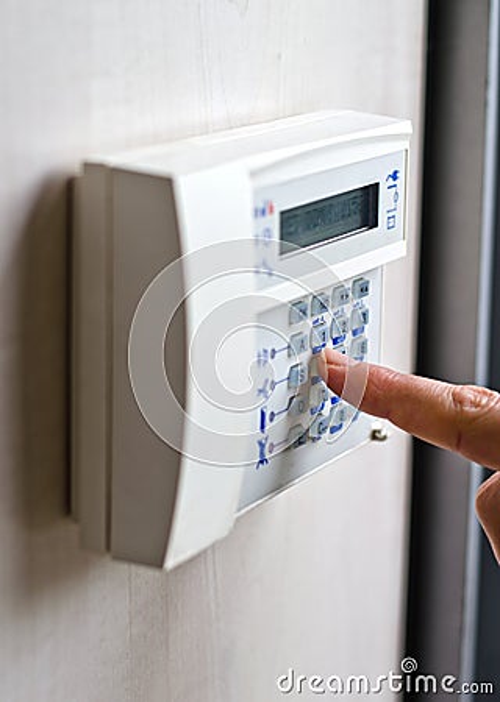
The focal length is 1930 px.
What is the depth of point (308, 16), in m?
0.695
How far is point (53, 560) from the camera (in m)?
0.600
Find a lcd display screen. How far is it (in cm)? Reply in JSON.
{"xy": [328, 219], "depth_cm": 64.5}
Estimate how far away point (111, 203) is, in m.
0.572
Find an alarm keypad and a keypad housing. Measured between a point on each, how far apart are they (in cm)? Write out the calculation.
Alarm keypad: pixel (302, 362), depth: about 64.3 cm
Keypad housing: pixel (302, 384), depth: about 64.6 cm
Offset in the image plane: about 0.7 cm
Depth offset = 64.6 - 64.3 = 0.3 cm
Total distance = sqrt(offset in the image plane^2 + depth offset^2) = sqrt(0.7^2 + 0.3^2) = 0.8 cm
